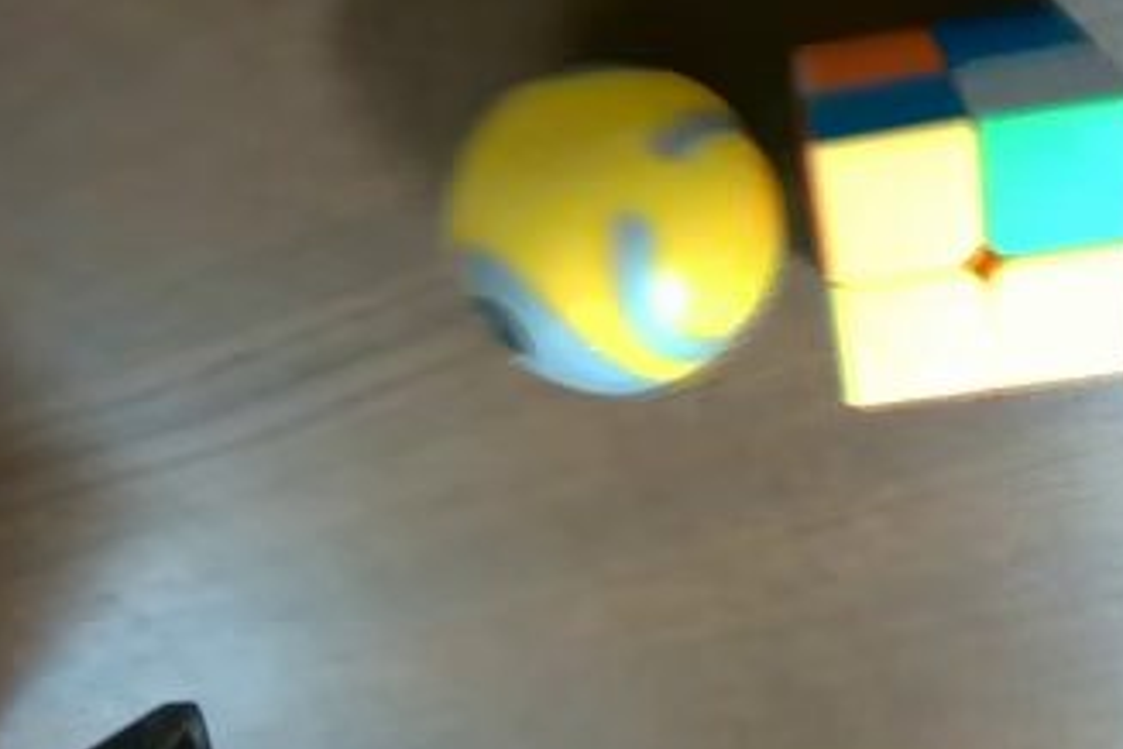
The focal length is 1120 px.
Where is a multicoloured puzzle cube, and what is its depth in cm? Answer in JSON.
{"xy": [973, 156], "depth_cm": 16.5}
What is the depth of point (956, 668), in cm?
29.1
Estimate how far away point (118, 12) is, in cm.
21.3
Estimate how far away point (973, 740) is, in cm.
30.4
